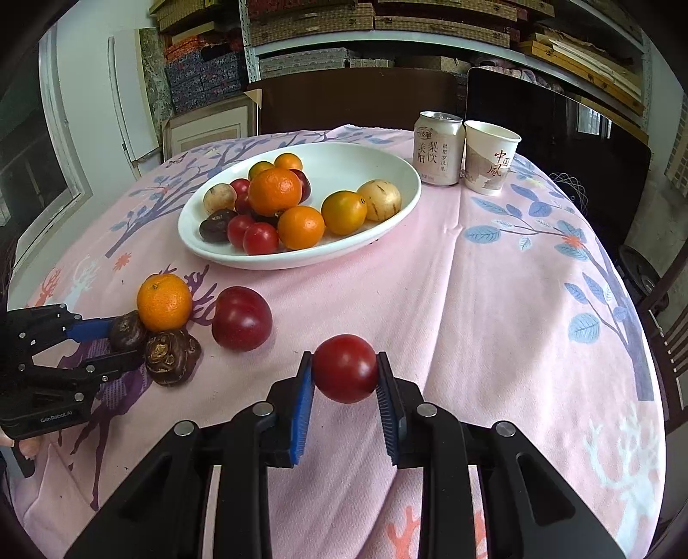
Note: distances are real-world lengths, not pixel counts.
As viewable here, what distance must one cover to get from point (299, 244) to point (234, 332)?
87mm

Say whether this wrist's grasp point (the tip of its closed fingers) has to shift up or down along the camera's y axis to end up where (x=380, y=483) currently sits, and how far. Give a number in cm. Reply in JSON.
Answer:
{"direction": "down", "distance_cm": 5.8}

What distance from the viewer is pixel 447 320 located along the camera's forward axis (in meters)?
0.169

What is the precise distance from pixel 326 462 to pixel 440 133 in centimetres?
32.2

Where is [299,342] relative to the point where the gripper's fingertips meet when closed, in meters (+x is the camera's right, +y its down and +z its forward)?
(-0.031, -0.005, 0.039)

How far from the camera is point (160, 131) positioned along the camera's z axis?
1.012 metres

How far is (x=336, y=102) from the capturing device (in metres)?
0.877

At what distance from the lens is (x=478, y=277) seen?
192 mm

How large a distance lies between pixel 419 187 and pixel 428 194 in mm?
69

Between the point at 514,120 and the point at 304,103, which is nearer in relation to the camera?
the point at 514,120

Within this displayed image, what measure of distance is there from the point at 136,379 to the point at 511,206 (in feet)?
1.339

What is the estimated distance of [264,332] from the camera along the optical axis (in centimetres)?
15.5

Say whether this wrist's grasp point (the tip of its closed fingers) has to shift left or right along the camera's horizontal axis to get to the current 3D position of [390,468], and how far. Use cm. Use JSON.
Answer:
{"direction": "right", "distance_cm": 2.1}

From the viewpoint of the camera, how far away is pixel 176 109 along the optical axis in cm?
102.1

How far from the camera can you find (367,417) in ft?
0.432

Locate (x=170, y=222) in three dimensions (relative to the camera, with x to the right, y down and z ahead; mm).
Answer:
(-233, -93, 288)

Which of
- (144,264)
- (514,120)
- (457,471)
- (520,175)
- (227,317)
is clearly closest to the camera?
(457,471)

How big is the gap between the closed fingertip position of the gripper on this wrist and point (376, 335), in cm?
4.3

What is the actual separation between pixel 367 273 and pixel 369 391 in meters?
0.114

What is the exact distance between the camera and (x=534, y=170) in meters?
0.334

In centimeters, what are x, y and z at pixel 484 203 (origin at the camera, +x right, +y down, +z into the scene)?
(16.0, -10.3, 26.4)

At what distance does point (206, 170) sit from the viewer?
1.309 feet

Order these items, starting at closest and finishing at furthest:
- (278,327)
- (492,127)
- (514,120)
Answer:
(278,327)
(492,127)
(514,120)

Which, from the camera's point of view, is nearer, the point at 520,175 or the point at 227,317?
the point at 227,317

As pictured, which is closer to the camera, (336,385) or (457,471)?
(457,471)

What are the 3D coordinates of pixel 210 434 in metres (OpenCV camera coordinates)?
(-0.042, 0.044, 0.066)
